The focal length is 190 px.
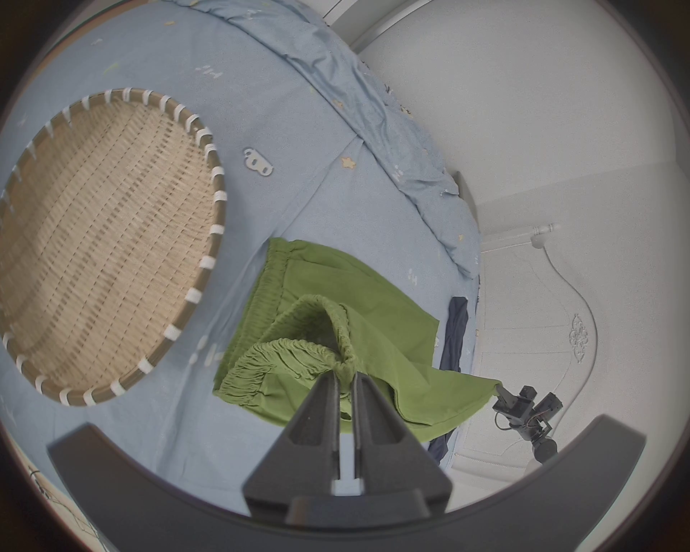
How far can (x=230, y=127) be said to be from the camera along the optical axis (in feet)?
0.65

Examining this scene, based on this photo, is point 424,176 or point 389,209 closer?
point 389,209

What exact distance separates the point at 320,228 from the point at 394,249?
20.0 centimetres

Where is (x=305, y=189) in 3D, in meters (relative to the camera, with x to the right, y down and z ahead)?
(-0.063, -0.137, 0.273)

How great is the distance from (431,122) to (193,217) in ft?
5.03

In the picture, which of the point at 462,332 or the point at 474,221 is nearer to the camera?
the point at 462,332

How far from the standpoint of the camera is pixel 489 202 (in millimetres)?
1339

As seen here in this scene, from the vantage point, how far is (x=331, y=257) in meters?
0.27

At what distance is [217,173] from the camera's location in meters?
0.12

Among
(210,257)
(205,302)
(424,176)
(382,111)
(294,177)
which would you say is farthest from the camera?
(424,176)

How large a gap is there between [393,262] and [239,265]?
30.9 cm

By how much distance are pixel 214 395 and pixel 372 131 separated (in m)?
0.59

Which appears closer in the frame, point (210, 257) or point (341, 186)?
point (210, 257)

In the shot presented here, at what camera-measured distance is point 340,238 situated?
31.0cm

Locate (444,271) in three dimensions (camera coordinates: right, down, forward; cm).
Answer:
(35.5, -1.8, 61.6)

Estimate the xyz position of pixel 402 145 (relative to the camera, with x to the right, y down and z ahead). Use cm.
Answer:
(15.5, -35.5, 42.9)

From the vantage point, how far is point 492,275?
974 mm

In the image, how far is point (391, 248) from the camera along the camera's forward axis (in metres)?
0.41

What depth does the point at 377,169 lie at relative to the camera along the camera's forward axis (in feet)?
1.38

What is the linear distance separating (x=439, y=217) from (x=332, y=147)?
41.6cm

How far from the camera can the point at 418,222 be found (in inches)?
20.67

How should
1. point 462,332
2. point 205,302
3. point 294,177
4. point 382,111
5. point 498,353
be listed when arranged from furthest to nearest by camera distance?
1. point 498,353
2. point 462,332
3. point 382,111
4. point 294,177
5. point 205,302

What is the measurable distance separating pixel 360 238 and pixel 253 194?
197mm
